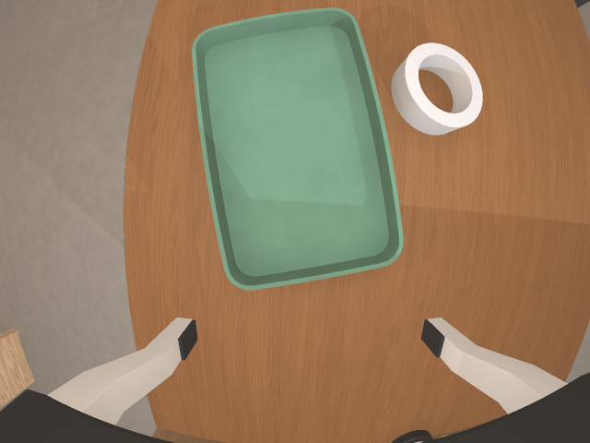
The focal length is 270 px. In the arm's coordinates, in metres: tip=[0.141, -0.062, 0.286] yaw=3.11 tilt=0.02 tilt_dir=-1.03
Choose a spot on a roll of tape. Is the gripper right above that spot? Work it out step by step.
Roll of tape: at (454, 78)
Where the gripper would land: (302, 248)
Offset right in the image ≈ 0.194 m
Offset up in the image ≈ 0.224 m
Image right, in the arm's axes = (cos(yaw), sin(yaw)) = (cos(3.11), sin(3.11)) = (-1.000, 0.032)
Image up, in the arm's axes = (-sin(yaw), cos(yaw)) = (-0.032, -1.000)
Move = offset right × image right + offset up × image up = 0.194 × (-1.000, 0.032) + 0.224 × (-0.032, -1.000) = (-0.201, -0.218) m
Target = tip + move = (0.141, -0.062) + (-0.201, -0.218) = (-0.060, -0.280) m
Distance to move = √((-0.201)² + (-0.218)²) = 0.297 m
Lined up (within 0.02 m)? 0.297 ≥ 0.02, so no
